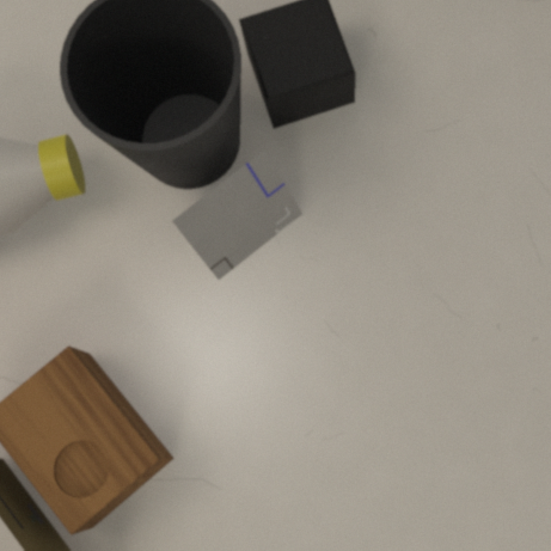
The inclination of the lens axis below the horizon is 80°.
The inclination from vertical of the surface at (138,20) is 6°.
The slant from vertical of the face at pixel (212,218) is 30°.
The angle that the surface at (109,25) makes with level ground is 84°.
